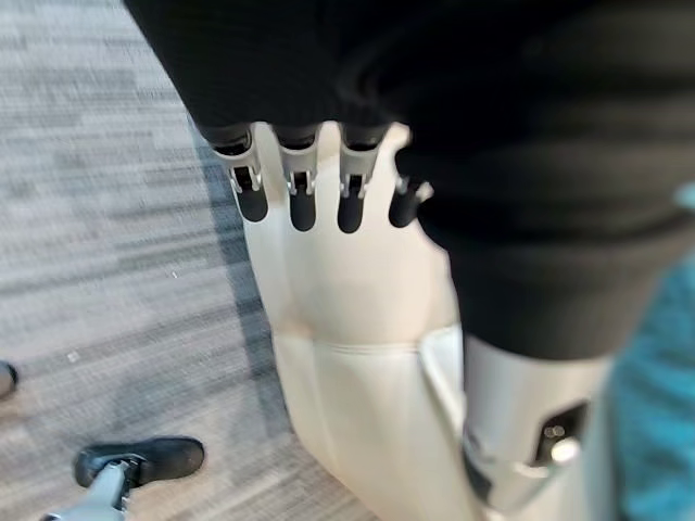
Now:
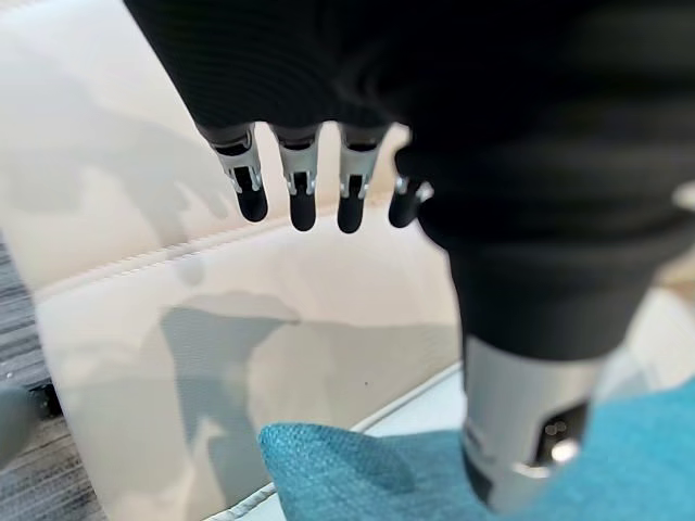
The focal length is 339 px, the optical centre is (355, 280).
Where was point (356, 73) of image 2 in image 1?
on the gripper
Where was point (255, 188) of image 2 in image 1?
on the gripper
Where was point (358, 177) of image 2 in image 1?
on the gripper
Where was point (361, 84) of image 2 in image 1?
on the gripper
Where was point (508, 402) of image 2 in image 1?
on the gripper
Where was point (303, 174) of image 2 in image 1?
on the gripper
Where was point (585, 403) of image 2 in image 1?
on the gripper
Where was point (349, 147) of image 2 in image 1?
on the gripper
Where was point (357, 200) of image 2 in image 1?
on the gripper
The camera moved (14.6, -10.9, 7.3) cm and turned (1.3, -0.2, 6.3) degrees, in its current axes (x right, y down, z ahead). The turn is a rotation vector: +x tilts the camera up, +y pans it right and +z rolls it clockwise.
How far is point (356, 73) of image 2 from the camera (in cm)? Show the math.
In image 1: it moves with the camera, so can't triangulate
Depth ≈ 6.1 cm
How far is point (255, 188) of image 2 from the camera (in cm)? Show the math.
In image 1: it moves with the camera, so can't triangulate
Depth ≈ 15.3 cm
